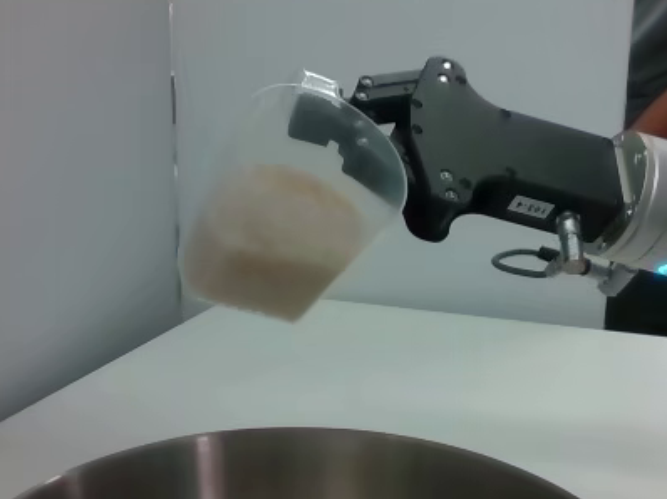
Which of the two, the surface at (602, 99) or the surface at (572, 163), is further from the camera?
The surface at (602, 99)
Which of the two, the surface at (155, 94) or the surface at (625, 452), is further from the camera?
The surface at (155, 94)
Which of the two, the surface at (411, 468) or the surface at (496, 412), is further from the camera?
The surface at (496, 412)
